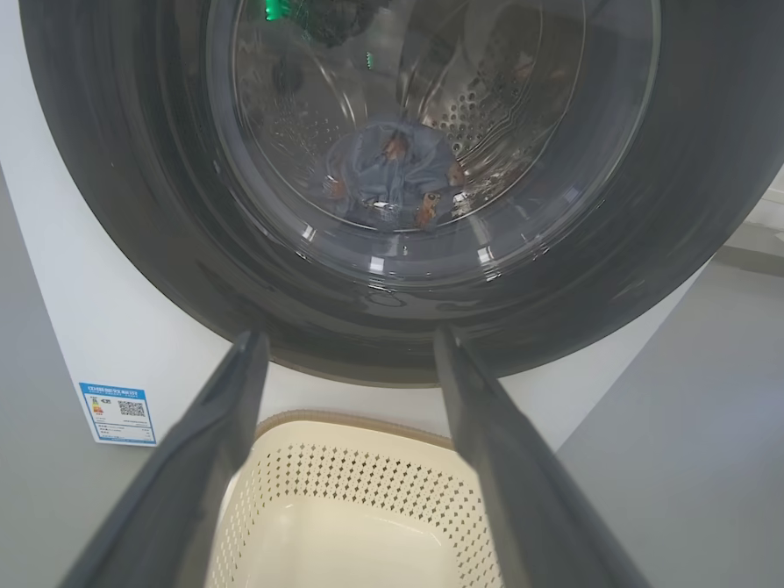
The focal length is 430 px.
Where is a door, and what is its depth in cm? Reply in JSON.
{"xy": [109, 175], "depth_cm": 27.4}
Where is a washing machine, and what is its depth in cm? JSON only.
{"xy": [92, 326], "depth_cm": 38.9}
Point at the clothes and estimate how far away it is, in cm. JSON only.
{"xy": [391, 175], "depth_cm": 40.7}
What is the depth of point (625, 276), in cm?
33.5
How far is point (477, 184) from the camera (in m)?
0.425
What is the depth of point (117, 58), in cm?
24.6
